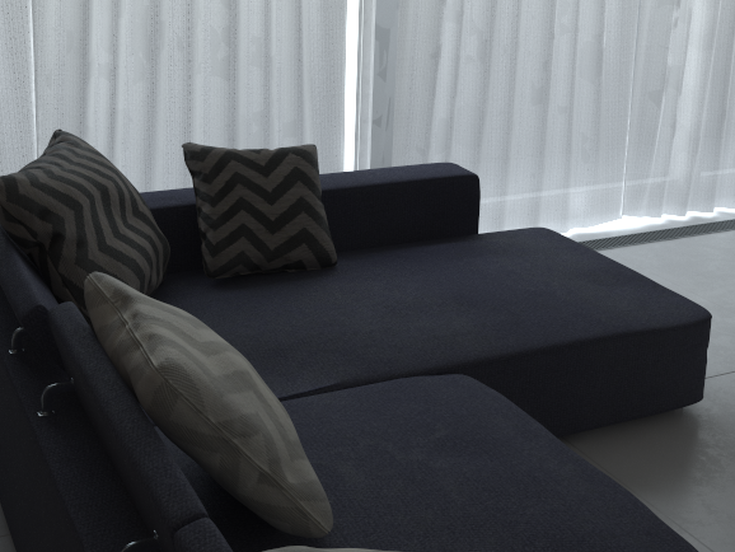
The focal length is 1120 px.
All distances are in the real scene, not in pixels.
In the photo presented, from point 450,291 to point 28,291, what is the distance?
1228 mm

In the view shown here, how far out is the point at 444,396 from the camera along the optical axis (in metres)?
2.59

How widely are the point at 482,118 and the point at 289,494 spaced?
8.41ft

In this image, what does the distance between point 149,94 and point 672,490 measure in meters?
2.03

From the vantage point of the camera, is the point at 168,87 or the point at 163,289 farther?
the point at 168,87

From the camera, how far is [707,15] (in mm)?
4638

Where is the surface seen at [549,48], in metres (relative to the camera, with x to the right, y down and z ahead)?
(0.71, -0.88, 4.30)

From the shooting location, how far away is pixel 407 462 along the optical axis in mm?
2277

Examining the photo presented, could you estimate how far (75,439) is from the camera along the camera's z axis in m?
2.07

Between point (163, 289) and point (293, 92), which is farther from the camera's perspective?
point (293, 92)

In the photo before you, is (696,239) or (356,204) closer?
(356,204)

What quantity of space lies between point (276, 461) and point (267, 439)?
4 cm

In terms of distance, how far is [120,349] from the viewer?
1.94 metres

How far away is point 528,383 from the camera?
2.89 metres

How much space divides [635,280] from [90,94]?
1820mm

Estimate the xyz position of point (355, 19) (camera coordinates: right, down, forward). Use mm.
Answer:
(-44, -947, 4087)

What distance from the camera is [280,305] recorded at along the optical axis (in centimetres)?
296

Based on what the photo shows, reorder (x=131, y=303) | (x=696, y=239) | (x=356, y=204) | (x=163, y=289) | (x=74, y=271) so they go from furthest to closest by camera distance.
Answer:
(x=696, y=239) > (x=356, y=204) > (x=163, y=289) > (x=74, y=271) > (x=131, y=303)

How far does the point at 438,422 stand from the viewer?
2451 mm

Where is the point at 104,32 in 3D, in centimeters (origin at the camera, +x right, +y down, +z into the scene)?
(-86, -79, 360)

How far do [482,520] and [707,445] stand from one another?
118 cm

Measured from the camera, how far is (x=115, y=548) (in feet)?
5.81

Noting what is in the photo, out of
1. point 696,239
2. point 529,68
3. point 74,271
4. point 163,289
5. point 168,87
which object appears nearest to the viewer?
point 74,271
